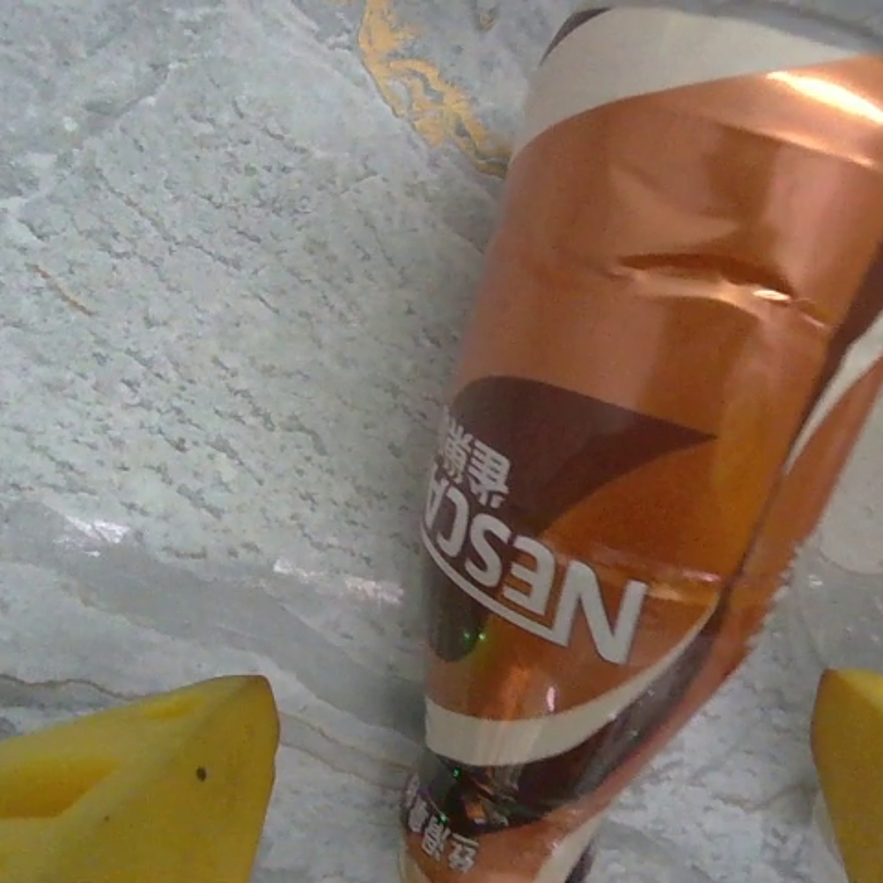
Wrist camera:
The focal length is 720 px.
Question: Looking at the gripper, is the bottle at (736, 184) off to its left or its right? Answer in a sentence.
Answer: The lateral correction needed for the bottle at (736, 184) is to the right.

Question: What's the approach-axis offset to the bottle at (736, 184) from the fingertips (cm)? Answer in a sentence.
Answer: Moving straight along its axis, the tool tip reaches the level of the bottle at (736, 184) after 1.0 centimetres.

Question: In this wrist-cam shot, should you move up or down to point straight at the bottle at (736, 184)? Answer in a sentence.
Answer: In this camera frame, the fingers aim at the bottle at (736, 184) once they move up.

